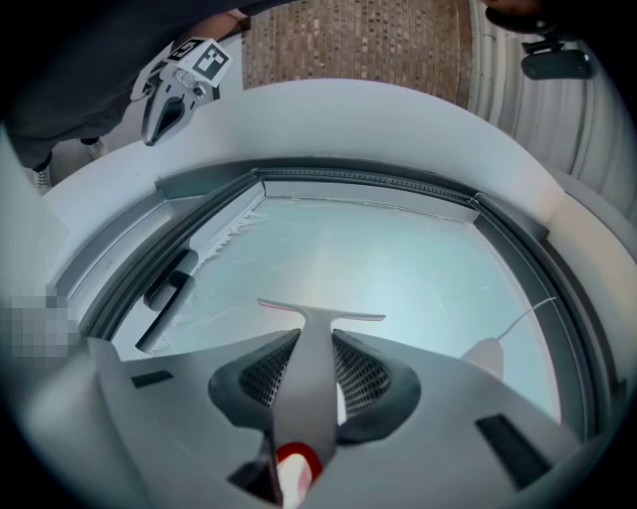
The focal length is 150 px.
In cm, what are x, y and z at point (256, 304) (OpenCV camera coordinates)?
(-8.3, 6.4, 18.9)

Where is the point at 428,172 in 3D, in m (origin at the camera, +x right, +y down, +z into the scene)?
(0.364, -0.279, 0.387)

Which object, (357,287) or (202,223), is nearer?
(357,287)

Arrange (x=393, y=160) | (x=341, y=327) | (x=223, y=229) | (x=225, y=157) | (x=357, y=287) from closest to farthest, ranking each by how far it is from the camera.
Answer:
(x=341, y=327)
(x=357, y=287)
(x=223, y=229)
(x=393, y=160)
(x=225, y=157)

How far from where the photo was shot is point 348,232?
1.052ft

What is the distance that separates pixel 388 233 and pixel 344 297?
20.8 centimetres

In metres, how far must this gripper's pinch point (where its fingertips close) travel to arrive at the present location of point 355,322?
0.076

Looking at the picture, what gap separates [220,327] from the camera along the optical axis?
0.161 metres

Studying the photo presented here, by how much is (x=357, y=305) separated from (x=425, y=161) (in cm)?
52.9

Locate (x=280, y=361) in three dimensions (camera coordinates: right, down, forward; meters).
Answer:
(-0.024, 0.066, 0.082)

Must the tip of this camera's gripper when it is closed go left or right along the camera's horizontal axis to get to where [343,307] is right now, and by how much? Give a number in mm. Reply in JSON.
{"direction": "right", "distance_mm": 41}

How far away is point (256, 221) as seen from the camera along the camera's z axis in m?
0.352

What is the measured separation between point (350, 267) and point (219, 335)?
212mm

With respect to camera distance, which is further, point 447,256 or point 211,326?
point 447,256

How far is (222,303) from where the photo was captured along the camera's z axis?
0.609ft

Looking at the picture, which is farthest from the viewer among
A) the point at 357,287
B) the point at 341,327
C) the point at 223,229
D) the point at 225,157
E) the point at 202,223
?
the point at 225,157

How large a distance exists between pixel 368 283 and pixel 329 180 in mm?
337

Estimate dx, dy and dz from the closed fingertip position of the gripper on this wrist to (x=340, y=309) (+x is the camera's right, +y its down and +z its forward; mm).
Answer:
(37, 15, 80)

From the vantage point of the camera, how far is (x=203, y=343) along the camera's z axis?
14.3 cm

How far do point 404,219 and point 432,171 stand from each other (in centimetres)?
24.4

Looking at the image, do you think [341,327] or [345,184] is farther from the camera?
[345,184]

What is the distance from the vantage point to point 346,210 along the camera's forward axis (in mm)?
400

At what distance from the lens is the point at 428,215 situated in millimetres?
407

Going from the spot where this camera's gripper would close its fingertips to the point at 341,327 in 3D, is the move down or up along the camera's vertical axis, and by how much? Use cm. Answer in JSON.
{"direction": "down", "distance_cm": 2.5}

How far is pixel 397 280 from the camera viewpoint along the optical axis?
8.72 inches

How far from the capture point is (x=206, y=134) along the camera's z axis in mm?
408

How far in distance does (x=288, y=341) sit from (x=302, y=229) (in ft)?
0.854
